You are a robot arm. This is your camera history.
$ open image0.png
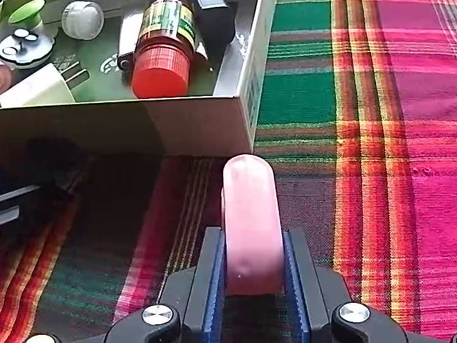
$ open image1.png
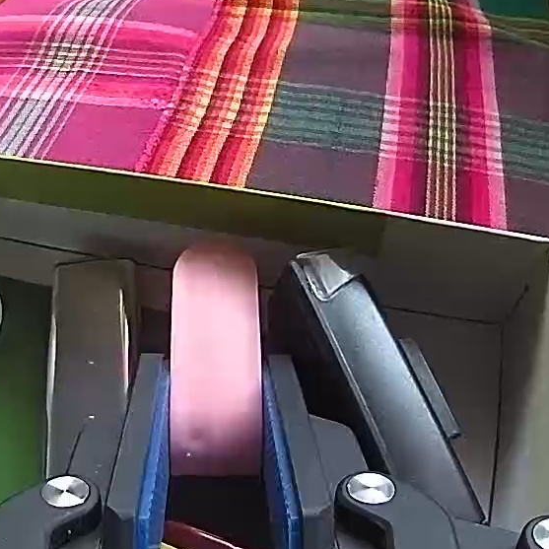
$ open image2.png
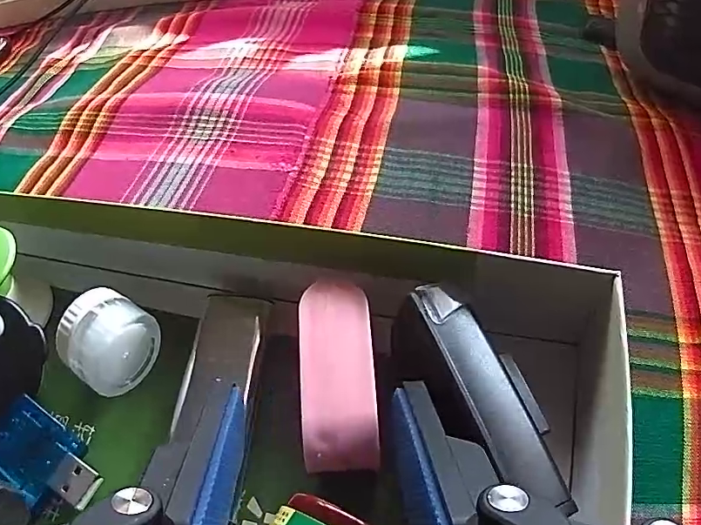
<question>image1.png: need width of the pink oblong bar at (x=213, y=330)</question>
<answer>0.7 in</answer>
